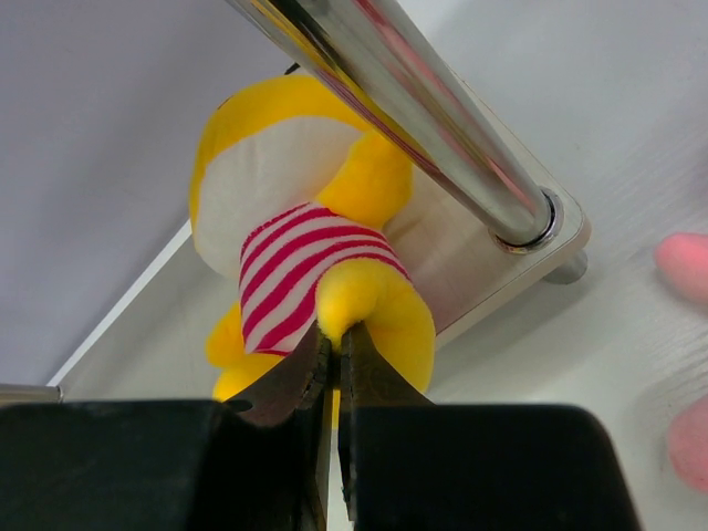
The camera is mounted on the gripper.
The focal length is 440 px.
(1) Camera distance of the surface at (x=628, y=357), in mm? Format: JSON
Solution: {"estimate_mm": 203}
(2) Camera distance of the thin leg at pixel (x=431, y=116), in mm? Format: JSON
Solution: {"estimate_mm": 117}
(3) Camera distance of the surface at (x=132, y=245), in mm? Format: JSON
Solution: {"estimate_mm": 515}
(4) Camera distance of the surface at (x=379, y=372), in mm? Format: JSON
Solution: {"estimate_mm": 93}
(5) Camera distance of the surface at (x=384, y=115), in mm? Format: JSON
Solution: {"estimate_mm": 114}
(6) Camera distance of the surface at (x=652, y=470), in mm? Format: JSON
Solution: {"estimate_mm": 186}
